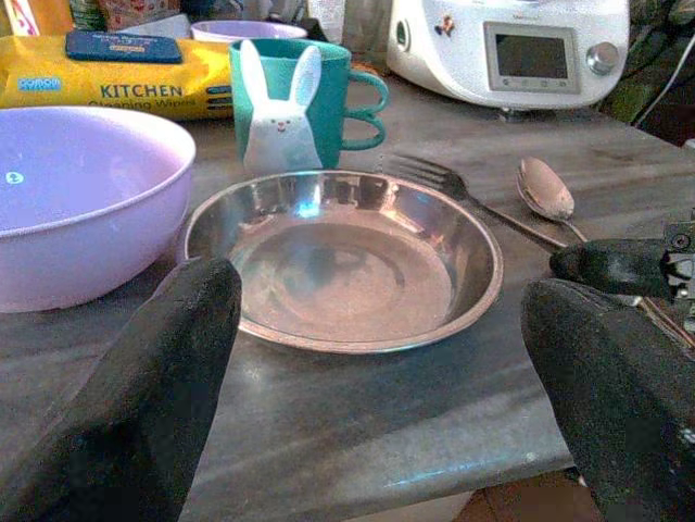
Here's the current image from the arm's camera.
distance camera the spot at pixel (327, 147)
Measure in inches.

11.9 inches.

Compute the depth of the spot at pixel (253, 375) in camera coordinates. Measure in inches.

7.2 inches.

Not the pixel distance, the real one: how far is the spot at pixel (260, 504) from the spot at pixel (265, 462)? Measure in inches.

0.5 inches.

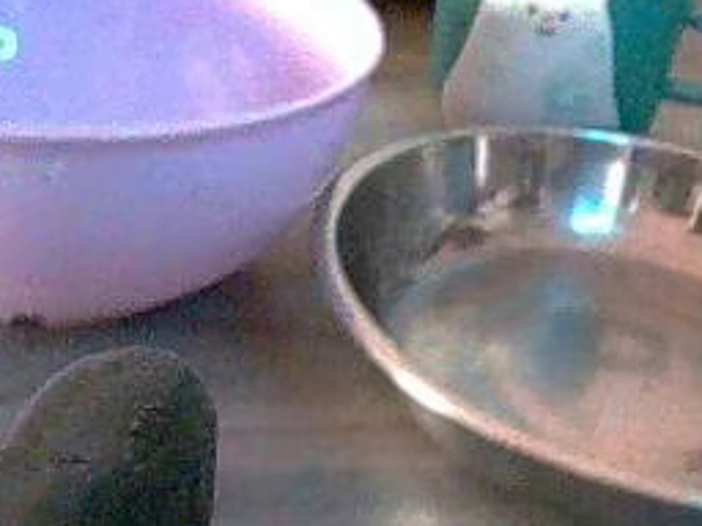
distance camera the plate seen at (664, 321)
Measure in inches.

10.9 inches.

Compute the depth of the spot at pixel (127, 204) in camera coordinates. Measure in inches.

8.2 inches.

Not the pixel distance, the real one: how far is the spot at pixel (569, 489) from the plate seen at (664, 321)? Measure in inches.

3.8 inches.

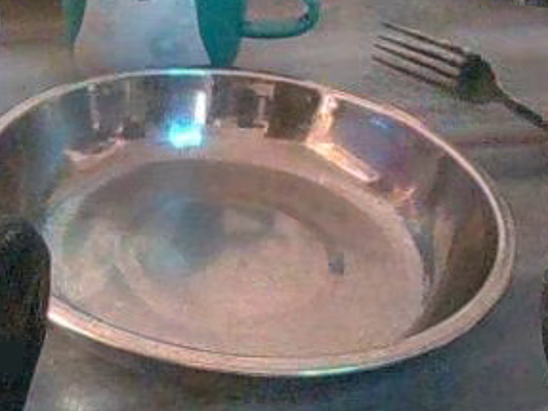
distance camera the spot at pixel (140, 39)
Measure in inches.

11.6 inches.

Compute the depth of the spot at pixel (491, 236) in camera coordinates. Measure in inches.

9.0 inches.

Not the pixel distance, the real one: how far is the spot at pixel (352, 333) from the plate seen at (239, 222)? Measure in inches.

2.3 inches.

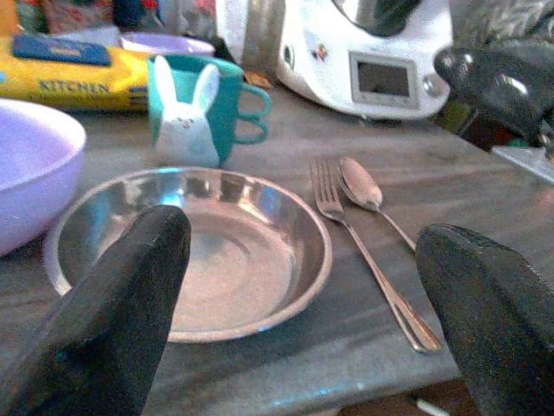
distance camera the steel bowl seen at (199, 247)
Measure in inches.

9.5 inches.

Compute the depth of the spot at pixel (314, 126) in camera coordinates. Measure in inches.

20.1 inches.

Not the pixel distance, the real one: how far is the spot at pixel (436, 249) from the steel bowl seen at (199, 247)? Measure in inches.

7.0 inches.

